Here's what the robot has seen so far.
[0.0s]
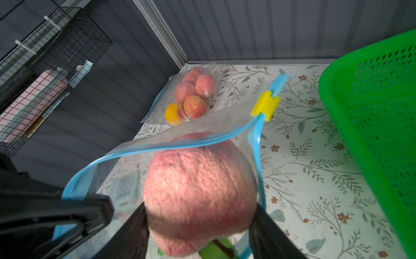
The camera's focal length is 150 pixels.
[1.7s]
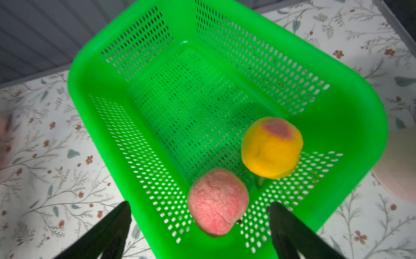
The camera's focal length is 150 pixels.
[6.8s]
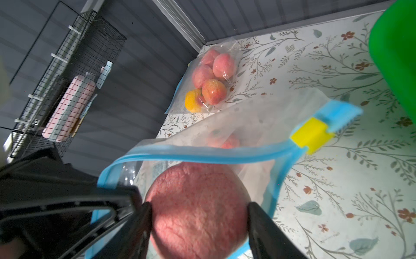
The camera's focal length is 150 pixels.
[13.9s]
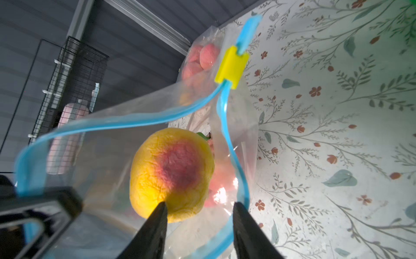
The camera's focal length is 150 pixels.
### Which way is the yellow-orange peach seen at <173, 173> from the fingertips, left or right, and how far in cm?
2.0 cm to the left.

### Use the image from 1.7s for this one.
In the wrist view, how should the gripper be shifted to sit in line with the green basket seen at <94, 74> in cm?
18.5 cm to the left, then 5.2 cm up.

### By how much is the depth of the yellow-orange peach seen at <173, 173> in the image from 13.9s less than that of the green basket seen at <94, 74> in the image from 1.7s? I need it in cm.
15.0 cm.

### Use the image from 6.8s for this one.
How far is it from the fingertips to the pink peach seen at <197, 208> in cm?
1.6 cm.

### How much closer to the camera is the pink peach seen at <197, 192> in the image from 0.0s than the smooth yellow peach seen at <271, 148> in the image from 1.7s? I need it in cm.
8.9 cm.

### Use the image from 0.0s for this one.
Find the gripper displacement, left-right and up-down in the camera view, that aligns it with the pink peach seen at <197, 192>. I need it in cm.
0.2 cm to the left, then 2.5 cm up.

